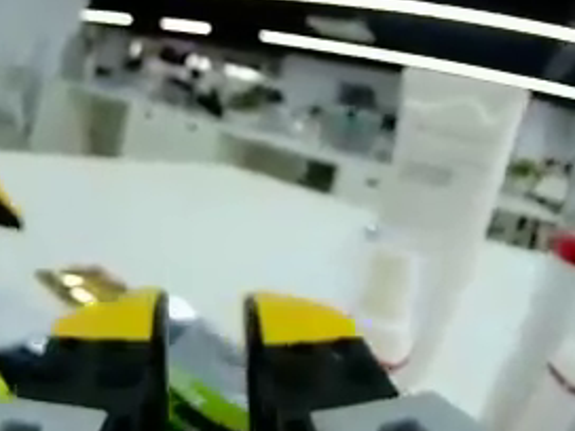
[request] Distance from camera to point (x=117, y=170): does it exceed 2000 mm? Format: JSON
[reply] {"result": false}
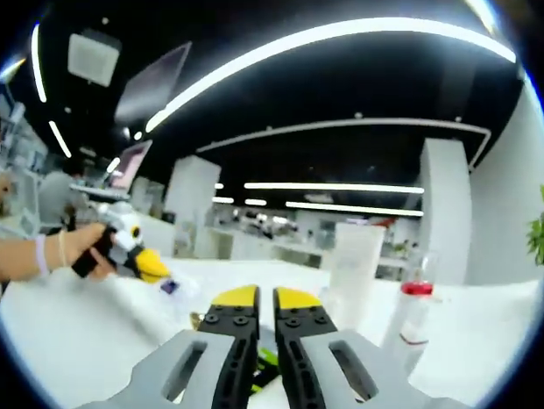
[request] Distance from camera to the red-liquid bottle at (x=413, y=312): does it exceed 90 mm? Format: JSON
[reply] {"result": true}
